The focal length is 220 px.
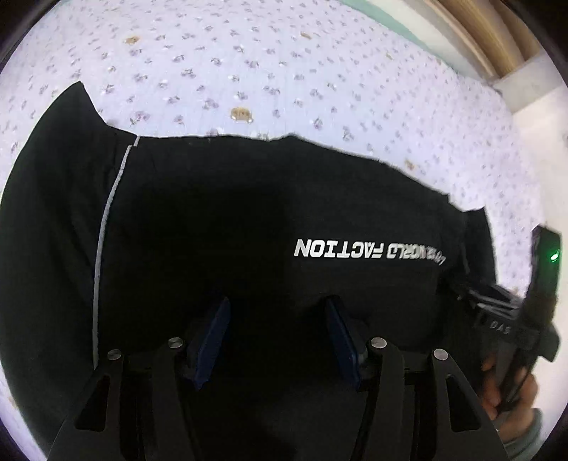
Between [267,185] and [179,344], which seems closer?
[179,344]

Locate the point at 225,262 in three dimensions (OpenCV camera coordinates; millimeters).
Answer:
(-34, 14, 137)

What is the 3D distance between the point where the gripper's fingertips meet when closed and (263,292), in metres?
0.014

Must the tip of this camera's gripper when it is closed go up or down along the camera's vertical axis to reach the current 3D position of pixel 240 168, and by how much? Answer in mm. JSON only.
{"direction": "up", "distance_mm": 86}

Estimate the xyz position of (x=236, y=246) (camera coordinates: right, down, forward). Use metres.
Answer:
(-0.028, 0.003, 0.140)

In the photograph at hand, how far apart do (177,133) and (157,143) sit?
2.5cm

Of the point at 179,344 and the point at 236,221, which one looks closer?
the point at 179,344

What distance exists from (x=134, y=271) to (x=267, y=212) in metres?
0.098

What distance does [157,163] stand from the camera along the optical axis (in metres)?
0.136

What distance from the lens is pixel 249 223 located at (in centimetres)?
14.4

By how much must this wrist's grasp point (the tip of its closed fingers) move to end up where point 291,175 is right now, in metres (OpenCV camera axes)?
(0.008, -0.083, 0.025)

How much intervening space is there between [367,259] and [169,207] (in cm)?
14.8

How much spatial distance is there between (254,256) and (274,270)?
1.6cm

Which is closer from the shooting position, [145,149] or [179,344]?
[179,344]

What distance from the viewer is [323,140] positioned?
199 mm

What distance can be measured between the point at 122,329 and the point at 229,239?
96 mm

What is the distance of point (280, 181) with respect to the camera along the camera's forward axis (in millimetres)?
153

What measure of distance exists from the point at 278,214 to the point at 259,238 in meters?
0.021

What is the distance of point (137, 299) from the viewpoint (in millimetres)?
116

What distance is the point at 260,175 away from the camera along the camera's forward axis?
15.1 centimetres

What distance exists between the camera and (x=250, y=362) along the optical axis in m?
0.126

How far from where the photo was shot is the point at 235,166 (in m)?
0.148

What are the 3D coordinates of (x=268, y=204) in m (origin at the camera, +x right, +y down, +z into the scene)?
(-0.008, -0.025, 0.149)

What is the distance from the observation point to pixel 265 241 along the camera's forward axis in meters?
0.144
